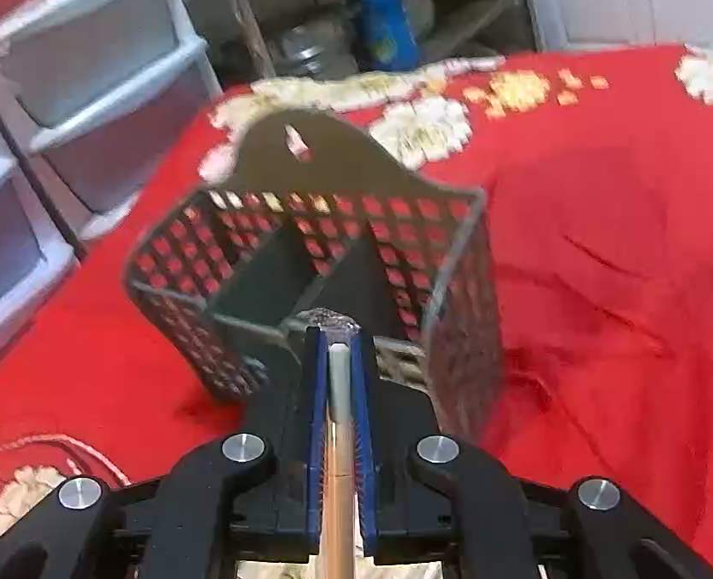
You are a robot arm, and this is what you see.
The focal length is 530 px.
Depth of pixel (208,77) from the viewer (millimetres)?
811 mm
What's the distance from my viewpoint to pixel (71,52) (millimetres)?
597 mm
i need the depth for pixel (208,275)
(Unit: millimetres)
303 mm
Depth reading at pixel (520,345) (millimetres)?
277 mm
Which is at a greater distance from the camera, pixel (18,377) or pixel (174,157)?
pixel (174,157)
